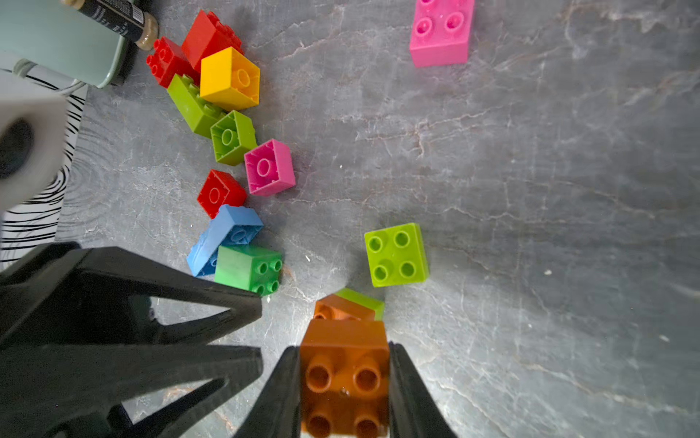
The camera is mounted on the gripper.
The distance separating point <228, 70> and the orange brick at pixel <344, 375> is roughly 21.9 cm.
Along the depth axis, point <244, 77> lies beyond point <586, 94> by 8.6 cm.
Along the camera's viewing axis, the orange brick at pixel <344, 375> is 8.4 cm out.
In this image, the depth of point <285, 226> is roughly 20.6 cm.
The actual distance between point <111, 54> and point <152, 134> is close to 11.2 cm.
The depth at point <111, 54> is 31.1 cm.
